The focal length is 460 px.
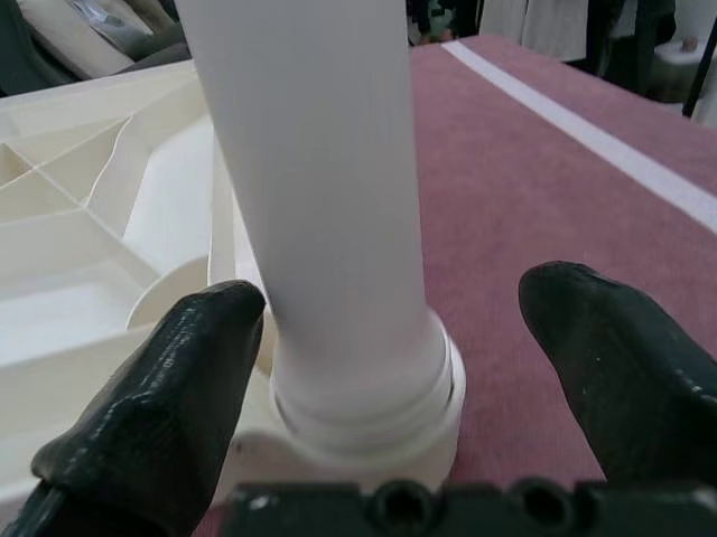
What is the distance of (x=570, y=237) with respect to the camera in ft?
0.811

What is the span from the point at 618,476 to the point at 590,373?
0.053ft

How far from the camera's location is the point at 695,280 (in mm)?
205

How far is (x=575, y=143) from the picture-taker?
341 millimetres

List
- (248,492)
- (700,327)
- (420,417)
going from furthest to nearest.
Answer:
(700,327)
(420,417)
(248,492)

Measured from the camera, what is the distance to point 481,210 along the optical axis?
0.286 metres

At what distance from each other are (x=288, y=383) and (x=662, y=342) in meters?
0.076

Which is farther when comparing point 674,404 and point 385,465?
point 385,465

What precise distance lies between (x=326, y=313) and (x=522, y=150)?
0.302m

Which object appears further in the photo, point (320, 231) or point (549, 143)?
point (549, 143)

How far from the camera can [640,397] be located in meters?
0.066

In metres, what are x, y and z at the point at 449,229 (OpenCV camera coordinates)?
(0.055, -0.020, 0.272)

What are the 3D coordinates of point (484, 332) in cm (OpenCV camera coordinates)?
(5.4, 3.0, 19.4)

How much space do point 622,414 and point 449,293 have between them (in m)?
0.151

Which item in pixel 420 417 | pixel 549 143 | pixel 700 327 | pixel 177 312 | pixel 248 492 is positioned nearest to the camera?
pixel 248 492

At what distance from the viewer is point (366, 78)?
7.2cm

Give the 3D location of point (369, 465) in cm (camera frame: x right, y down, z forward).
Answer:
(0.3, 4.7, 10.4)

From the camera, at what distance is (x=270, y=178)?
83 millimetres

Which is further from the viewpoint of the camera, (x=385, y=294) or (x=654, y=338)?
(x=385, y=294)

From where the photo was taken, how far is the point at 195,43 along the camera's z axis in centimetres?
7.9

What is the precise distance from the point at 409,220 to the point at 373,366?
0.034 meters

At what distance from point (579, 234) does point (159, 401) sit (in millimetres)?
241

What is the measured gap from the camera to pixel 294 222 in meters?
0.086
